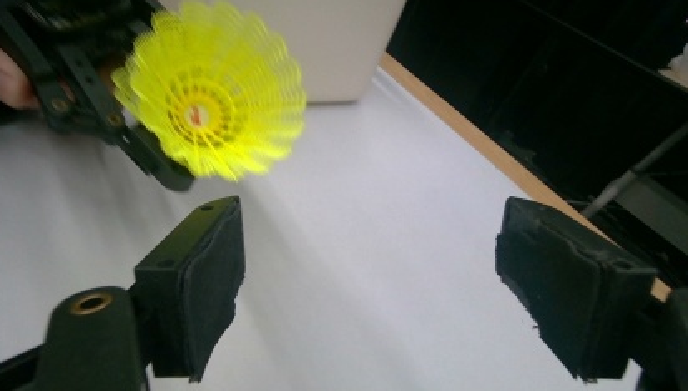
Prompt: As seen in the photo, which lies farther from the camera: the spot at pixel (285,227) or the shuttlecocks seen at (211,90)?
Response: the spot at pixel (285,227)

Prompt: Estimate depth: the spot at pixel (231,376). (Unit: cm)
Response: 19 centimeters

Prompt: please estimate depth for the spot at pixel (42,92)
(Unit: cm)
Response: 17 centimeters

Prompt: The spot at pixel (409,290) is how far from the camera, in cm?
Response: 28 centimeters

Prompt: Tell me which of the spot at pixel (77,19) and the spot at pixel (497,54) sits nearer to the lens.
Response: the spot at pixel (77,19)

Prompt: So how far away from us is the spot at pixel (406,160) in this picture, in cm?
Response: 40 centimeters

